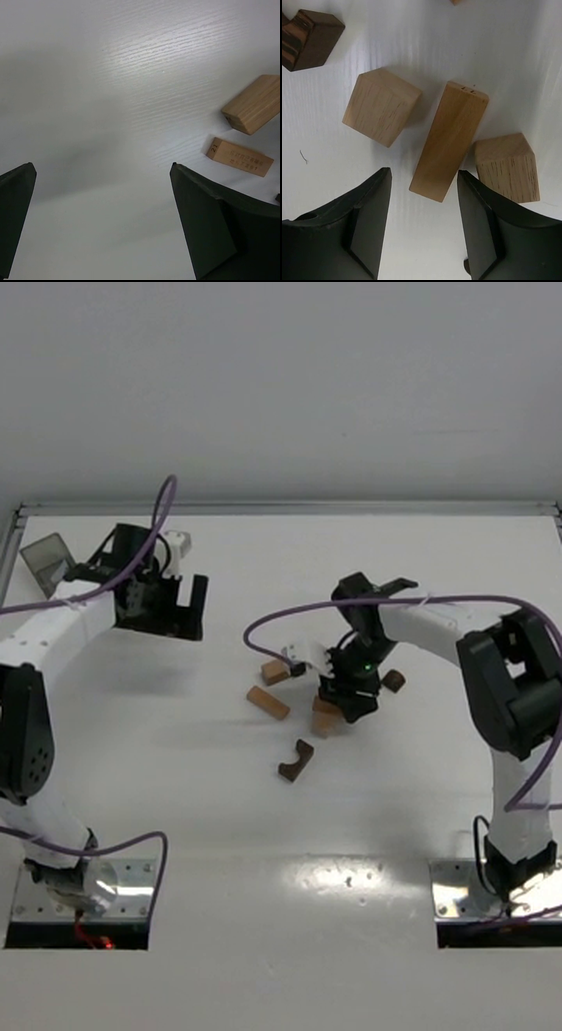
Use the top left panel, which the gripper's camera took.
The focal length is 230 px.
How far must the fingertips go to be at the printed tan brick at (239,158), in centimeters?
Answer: About 18.6 centimetres from the printed tan brick at (239,158).
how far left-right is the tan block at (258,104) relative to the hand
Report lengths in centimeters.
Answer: 15.2 centimetres to the right, more or less.
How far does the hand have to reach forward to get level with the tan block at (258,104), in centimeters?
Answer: Roughly 8.8 centimetres ahead of the tips.
